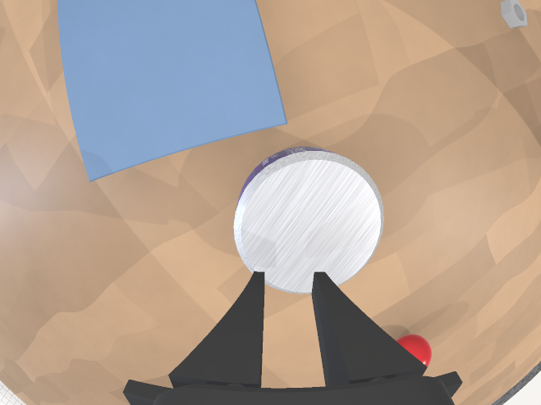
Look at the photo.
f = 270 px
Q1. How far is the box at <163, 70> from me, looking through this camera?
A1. roughly 0.108 metres

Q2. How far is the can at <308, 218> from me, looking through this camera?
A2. roughly 0.137 metres

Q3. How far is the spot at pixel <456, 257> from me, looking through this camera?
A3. roughly 0.192 metres

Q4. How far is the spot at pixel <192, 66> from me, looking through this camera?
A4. roughly 0.108 metres

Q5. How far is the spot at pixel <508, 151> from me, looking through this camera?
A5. roughly 0.167 metres

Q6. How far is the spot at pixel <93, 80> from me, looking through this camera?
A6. roughly 0.105 metres

